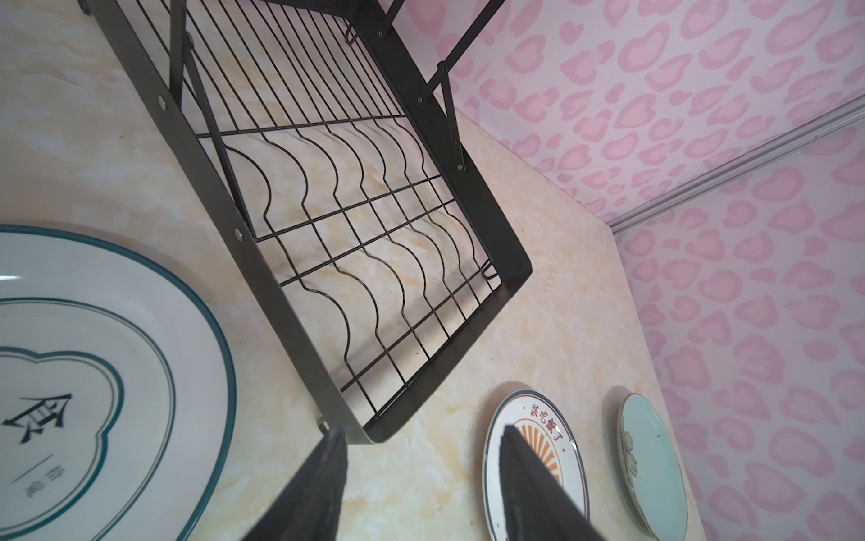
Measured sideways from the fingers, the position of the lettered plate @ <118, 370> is 7 in to the left.
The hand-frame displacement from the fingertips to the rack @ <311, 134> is 4 in to the left, 3 in up and 10 in forward.
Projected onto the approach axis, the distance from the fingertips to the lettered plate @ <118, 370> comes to 3 in.
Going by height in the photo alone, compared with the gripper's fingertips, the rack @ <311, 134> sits higher.
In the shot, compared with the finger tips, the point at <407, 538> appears lower.
